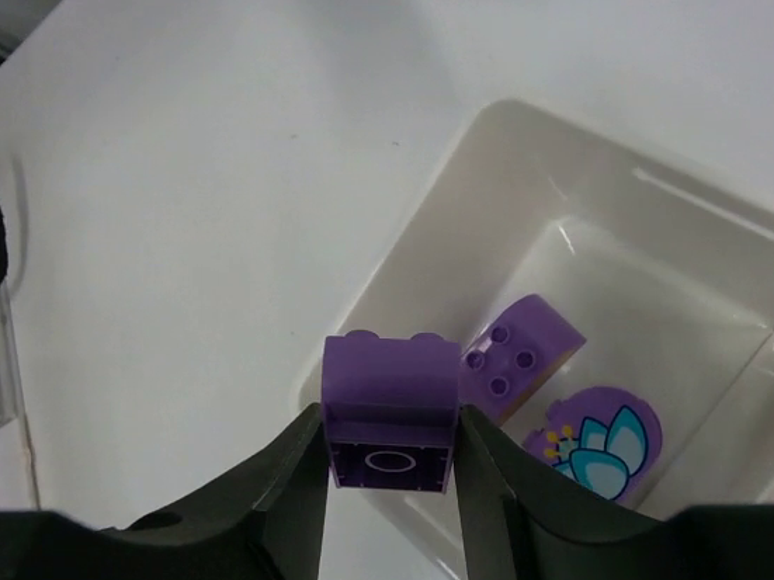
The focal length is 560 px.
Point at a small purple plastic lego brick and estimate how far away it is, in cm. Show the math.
Location: (388, 388)
Endpoints: (322, 409), (457, 412)
Apparent size = √((457 - 322)² + (412 - 409)²) = 135 px
Actual size ≈ 3.0 cm
Distance = focal length · actual size / apparent size = 560 · 3.0 / 135 = 12.4 cm
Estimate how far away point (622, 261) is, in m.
0.247
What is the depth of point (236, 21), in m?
0.382
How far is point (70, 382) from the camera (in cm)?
40.4
